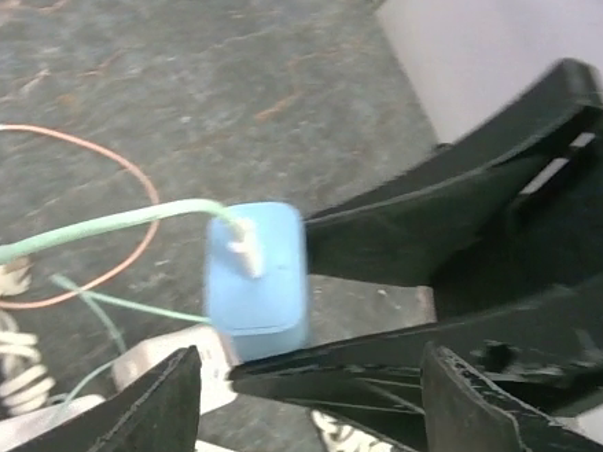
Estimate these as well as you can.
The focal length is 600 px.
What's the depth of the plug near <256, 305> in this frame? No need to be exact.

Roughly 16 centimetres.

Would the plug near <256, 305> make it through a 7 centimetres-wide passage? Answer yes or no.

Yes.

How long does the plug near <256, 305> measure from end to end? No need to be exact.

About 5 centimetres, I think.

